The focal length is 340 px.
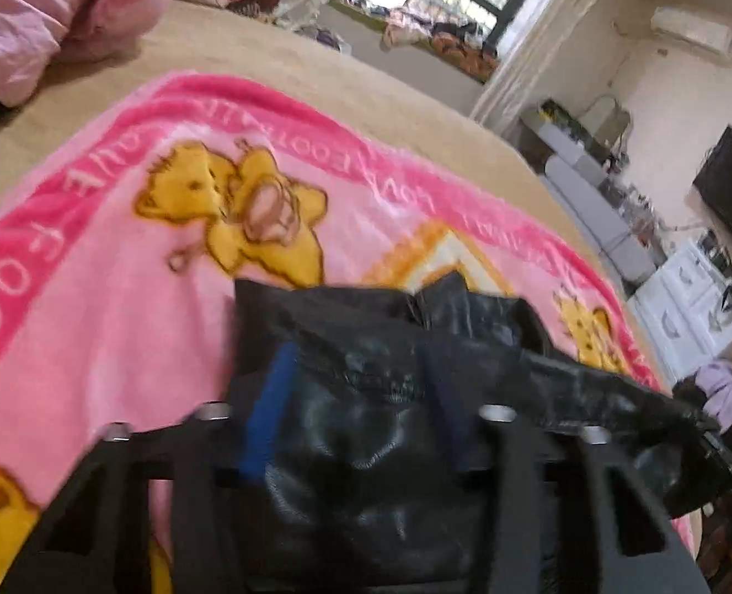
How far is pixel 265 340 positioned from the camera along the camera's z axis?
0.196 meters

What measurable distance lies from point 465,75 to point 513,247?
7.917 feet

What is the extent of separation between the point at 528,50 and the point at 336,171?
256.9 centimetres

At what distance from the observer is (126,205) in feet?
0.765

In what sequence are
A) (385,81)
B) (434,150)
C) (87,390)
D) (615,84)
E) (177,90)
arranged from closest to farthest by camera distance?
(87,390) → (177,90) → (434,150) → (385,81) → (615,84)

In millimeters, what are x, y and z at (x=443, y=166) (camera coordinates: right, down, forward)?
(170, -281, 686)

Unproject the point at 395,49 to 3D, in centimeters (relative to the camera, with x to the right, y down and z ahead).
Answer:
(24.9, -188.2, 209.2)

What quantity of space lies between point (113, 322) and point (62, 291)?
0.165ft

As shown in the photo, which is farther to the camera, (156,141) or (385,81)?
(385,81)

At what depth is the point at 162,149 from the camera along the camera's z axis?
0.296 m

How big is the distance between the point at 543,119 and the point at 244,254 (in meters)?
2.779

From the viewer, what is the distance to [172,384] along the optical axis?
0.175m

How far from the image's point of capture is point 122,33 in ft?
1.105

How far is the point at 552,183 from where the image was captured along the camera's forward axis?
1949mm

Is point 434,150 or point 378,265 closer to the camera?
point 378,265

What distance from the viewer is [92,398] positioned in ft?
0.458

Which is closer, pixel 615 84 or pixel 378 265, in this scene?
pixel 378 265

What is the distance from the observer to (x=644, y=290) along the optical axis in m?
1.241

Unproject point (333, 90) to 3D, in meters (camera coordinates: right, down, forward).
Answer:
(-0.078, -0.512, 0.730)

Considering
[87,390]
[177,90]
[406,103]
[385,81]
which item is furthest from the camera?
[385,81]

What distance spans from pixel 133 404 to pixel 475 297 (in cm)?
34.2

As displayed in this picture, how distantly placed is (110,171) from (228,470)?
0.322 meters

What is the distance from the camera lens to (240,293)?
0.741 feet
